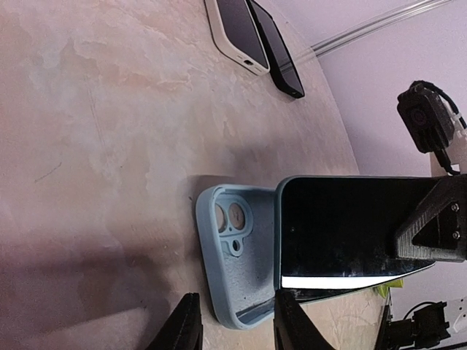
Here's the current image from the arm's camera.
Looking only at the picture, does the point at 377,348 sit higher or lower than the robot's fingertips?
lower
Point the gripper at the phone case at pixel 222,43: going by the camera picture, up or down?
up
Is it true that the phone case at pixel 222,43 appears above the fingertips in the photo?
yes
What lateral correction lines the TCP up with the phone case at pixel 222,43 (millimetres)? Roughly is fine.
10 mm left
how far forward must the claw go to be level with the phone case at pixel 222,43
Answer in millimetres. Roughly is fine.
approximately 160 mm
